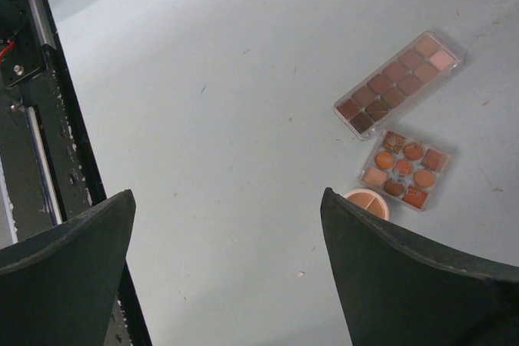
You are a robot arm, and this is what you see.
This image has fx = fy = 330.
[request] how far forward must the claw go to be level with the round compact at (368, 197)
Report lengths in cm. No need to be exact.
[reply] Close to 10 cm.
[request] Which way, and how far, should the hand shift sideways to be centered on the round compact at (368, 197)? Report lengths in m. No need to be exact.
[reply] 0.14 m right, roughly.
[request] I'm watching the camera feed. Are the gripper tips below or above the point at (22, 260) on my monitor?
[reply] In the photo, the gripper tips are above the point at (22, 260).
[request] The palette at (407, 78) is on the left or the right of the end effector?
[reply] Pretty sure it's right.
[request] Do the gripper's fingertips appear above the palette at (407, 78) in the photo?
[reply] No.
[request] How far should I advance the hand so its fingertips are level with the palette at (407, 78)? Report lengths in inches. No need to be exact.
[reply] 8 in forward.
